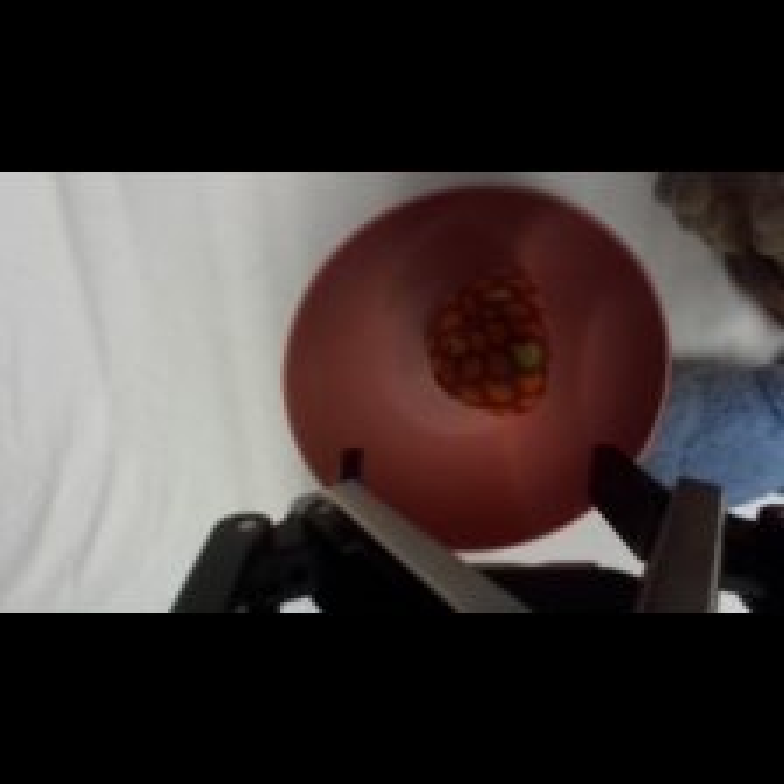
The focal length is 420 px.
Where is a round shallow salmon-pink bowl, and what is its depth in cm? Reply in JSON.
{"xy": [369, 334], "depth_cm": 23.2}
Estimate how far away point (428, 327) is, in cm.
23.4
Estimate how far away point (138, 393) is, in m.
0.255
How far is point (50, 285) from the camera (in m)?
0.236
